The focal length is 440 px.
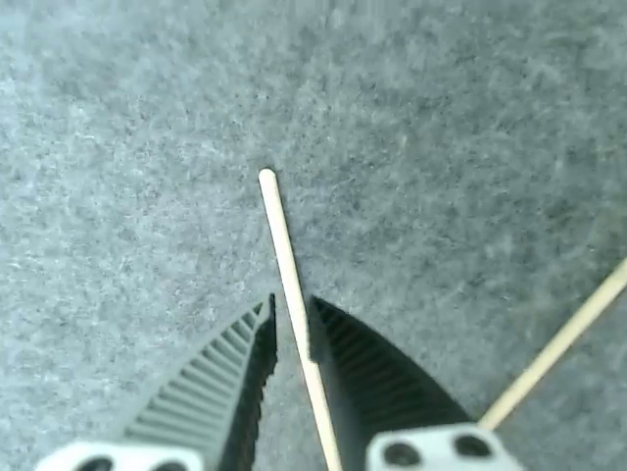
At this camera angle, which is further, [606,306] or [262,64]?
[606,306]

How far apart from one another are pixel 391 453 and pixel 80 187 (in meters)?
0.127

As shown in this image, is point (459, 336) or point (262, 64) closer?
point (262, 64)

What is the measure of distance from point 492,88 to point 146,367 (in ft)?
0.510

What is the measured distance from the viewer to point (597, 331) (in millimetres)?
168

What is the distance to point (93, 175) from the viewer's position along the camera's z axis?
0.145 metres

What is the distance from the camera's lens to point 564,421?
181mm

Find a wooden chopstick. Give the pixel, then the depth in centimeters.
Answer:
[283, 235], 15.3 centimeters

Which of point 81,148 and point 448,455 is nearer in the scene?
point 448,455

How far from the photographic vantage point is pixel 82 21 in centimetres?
13.2

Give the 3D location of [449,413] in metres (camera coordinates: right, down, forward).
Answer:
(0.026, 0.033, 0.083)

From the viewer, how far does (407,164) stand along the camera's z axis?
0.147m

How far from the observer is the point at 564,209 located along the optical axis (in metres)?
0.153

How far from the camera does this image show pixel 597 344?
17.0 centimetres

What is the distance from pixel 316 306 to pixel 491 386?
9.8 cm

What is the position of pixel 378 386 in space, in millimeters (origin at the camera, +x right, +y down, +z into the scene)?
(14, 31, 91)

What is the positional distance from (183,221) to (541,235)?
0.407 ft

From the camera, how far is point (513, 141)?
146mm
